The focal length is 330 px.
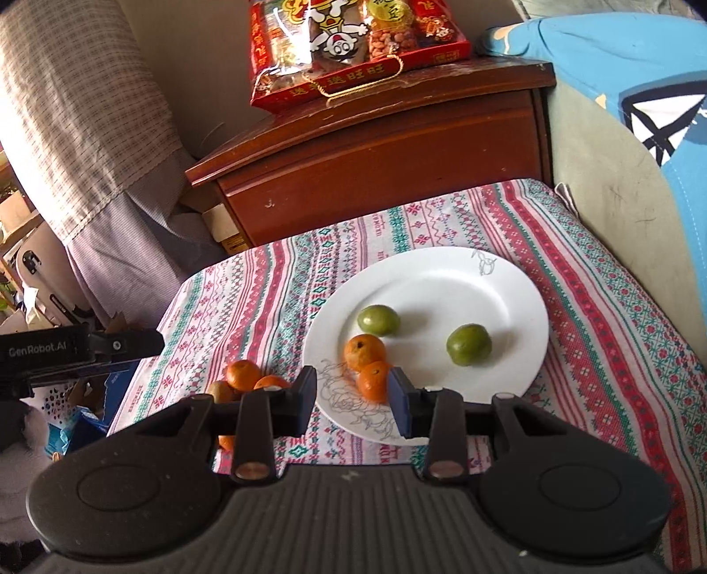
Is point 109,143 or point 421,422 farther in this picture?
point 109,143

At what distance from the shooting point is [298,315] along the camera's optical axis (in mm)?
342

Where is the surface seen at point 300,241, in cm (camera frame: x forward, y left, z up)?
(43.2, 6.6, 7.4)

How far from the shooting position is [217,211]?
1.953 feet

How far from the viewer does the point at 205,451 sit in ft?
0.23

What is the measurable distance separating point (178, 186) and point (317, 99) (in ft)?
1.09

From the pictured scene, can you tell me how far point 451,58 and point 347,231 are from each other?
14.32 inches

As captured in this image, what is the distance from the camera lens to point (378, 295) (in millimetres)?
318

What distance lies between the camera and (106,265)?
0.55 meters

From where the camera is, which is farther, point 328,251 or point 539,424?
point 328,251

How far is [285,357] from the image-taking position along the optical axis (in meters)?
0.31

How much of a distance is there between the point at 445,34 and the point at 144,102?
2.001 feet

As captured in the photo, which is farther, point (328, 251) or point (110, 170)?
point (110, 170)

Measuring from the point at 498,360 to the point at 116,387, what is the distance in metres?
0.62

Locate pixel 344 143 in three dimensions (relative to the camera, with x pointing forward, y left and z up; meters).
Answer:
(0.368, 0.006, 0.186)

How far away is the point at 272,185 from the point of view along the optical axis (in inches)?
16.44

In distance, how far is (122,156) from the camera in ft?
1.56

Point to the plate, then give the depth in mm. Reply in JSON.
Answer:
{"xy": [442, 283], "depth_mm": 301}
